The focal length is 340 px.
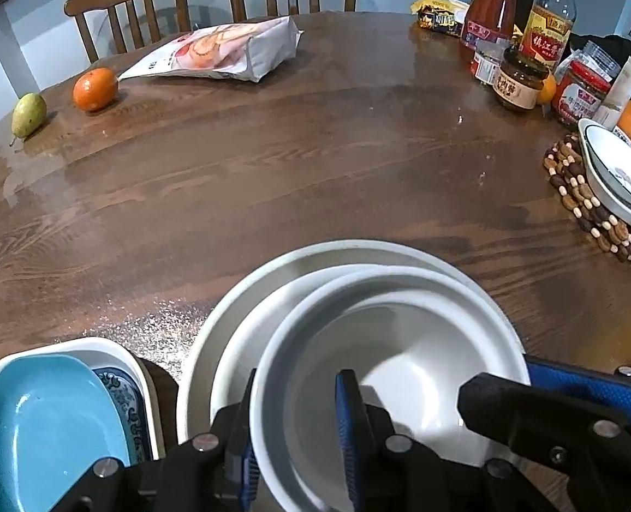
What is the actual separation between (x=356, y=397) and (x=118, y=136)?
34.7 cm

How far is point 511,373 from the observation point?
0.090 meters

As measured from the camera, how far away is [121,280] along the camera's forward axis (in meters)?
0.202

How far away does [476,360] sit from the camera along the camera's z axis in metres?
0.102

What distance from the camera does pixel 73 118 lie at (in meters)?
0.336

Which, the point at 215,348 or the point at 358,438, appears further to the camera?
the point at 215,348

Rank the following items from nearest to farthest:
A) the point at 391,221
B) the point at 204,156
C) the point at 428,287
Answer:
1. the point at 428,287
2. the point at 391,221
3. the point at 204,156

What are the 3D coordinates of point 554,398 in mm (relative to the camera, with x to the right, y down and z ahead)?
(60, 33, 61)

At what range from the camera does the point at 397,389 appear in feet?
0.421

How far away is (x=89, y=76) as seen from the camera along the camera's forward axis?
30.3cm

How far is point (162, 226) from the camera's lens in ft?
0.742

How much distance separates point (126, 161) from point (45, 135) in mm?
210

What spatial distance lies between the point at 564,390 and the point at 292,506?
0.285 feet

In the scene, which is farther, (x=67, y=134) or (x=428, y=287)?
(x=67, y=134)

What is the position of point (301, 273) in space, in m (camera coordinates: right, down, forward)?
(-0.006, 0.007, 0.140)

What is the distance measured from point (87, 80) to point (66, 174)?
14.0 cm

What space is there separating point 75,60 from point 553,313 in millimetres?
1635

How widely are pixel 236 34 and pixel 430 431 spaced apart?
392 mm

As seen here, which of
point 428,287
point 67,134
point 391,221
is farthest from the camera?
point 67,134

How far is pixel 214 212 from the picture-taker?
23.3 cm

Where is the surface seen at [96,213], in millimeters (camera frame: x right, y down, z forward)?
(-183, -41, 237)

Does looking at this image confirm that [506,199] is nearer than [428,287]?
No

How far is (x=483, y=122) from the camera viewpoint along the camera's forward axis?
315 millimetres
